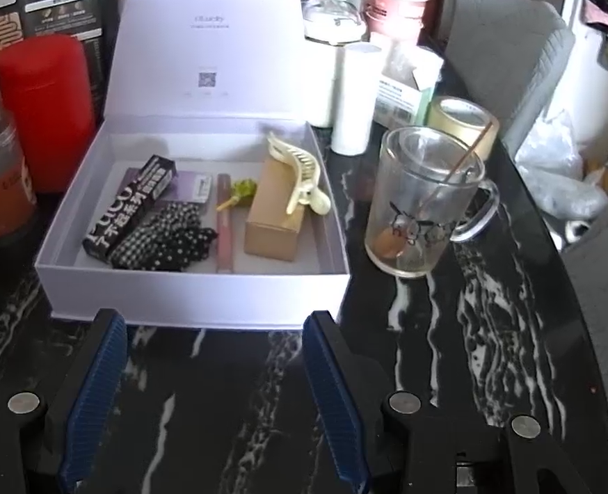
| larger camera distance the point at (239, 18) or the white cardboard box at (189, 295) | the point at (239, 18) |
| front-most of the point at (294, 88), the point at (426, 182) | the point at (426, 182) |
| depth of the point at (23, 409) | 2.7 in |
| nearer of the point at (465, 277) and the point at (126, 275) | the point at (126, 275) |
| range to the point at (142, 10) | 17.2 in |
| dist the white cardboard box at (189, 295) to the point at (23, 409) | 8.6 in |
